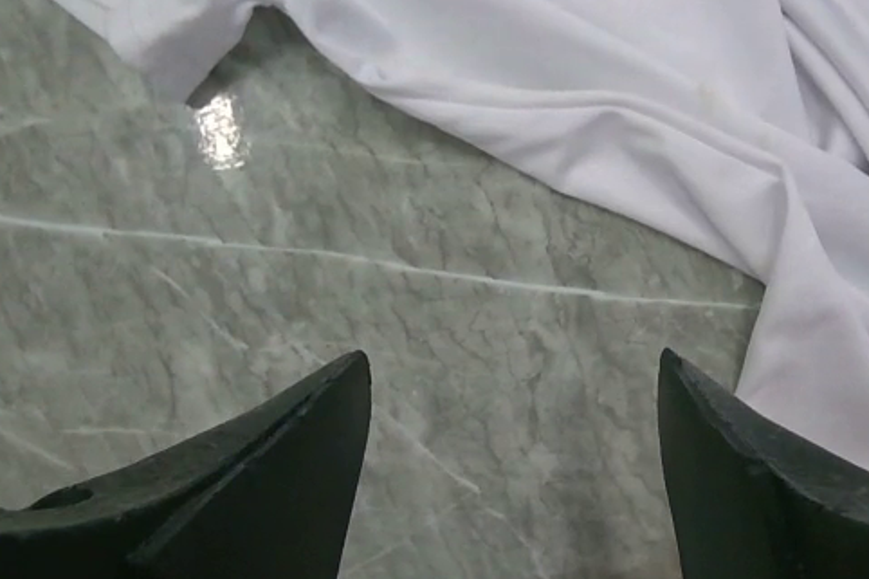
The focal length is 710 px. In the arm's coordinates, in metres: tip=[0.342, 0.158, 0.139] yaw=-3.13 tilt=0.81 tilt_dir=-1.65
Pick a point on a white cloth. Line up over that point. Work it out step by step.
White cloth: at (648, 29)
Where the gripper would land: (492, 307)
Offset right in the picture ≈ 0.057 m
Offset up in the picture ≈ 0.104 m
Picture right, in the arm's axes = (cos(yaw), sin(yaw)) = (cos(-3.13), sin(-3.13)) = (-1.000, -0.012)
Picture up, in the arm's axes = (-sin(yaw), cos(yaw)) = (0.012, -1.000)
Move = offset right * picture right + offset up * picture up = 0.057 * (-1.000, -0.012) + 0.104 * (0.012, -1.000) = (-0.056, -0.105) m
New position = tip + move = (0.342, 0.158) + (-0.056, -0.105) = (0.286, 0.053) m
Length of the move = sqrt((-0.056)^2 + (-0.105)^2) = 0.119 m
Already lined up (within 0.02 m)? 0.119 >= 0.02, so no
